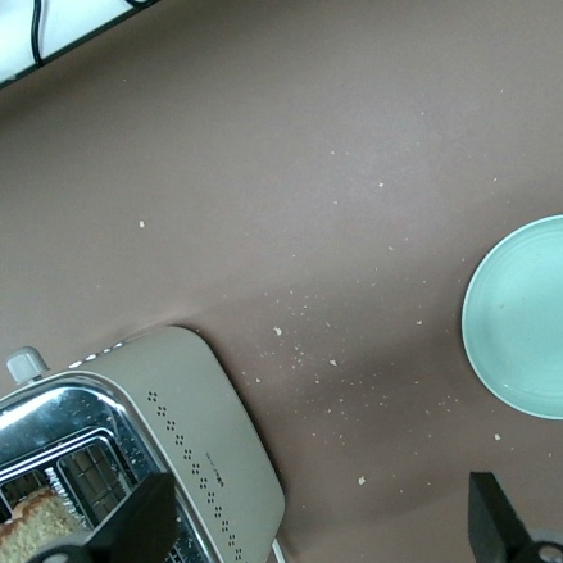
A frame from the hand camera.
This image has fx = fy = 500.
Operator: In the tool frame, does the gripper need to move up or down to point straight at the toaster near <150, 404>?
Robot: Down.
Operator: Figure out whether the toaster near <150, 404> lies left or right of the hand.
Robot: Left.
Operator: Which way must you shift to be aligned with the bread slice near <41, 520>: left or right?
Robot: Left.
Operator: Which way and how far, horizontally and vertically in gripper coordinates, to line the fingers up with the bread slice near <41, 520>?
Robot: 21.7 cm left, 11.7 cm down.
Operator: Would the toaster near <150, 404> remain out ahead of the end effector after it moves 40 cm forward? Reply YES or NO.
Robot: NO.
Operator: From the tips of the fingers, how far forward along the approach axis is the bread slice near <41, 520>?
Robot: About 18.2 cm.
